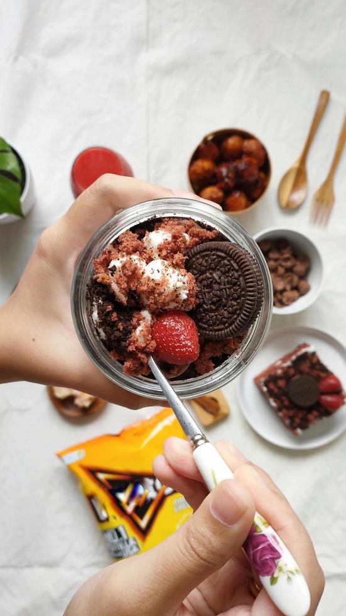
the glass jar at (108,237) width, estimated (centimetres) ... 10
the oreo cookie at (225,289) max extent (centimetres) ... 4
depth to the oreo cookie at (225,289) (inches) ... 13
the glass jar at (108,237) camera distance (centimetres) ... 37
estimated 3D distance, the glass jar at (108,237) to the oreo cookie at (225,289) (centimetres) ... 7
